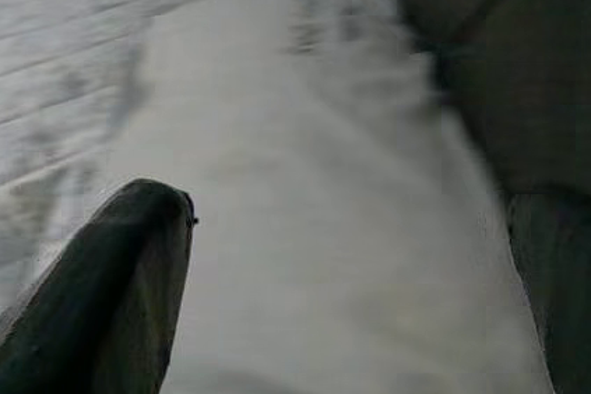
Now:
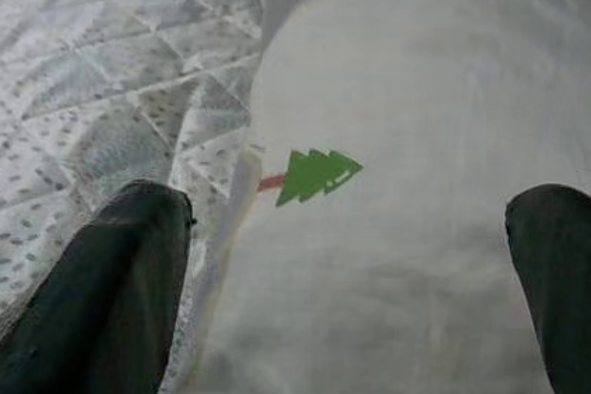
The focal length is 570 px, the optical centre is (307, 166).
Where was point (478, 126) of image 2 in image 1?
[246, 267]
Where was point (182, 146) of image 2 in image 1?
[49, 241]
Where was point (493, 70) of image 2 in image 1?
[273, 201]
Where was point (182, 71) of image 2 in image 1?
[57, 157]
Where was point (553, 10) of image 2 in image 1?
[347, 122]
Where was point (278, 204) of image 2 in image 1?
hidden
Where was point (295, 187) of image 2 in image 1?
hidden
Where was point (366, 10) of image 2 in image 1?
[182, 127]
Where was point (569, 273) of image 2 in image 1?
on the gripper
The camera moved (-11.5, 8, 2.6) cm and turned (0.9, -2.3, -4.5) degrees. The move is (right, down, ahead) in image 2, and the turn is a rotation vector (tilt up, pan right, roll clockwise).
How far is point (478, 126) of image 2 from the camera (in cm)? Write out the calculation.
In image 1: (246, 267)
Lens distortion: small
Without the rotation = (246, 267) rotated by (-0.9, 2.3, 4.5) degrees = (261, 272)
Disparity in x = 261 - 478 = -217 px
Pixels from centre = 261 - 307 = -46 px
Depth = (focal length * move right - pixels from centre * move ahead) / disparity = (570 * (-11.5) - (-46) * 2.6) / (-217) = (-6555 - (-119.6)) / (-217) = -6435.4 / (-217) = 29.7 cm
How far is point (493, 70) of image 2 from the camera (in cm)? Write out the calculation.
In image 1: (273, 201)
Lens distortion: small
Without the rotation = (273, 201) rotated by (-0.9, 2.3, 4.5) degrees = (293, 208)
Disparity in x = 293 - 493 = -200 px
Pixels from centre = 293 - 307 = -14 px
Depth = (focal length * move right - pixels from centre * move ahead) / disparity = (570 * (-11.5) - (-14) * 2.6) / (-200) = (-6555 - (-36.4)) / (-200) = -6518.6 / (-200) = 32.6 cm
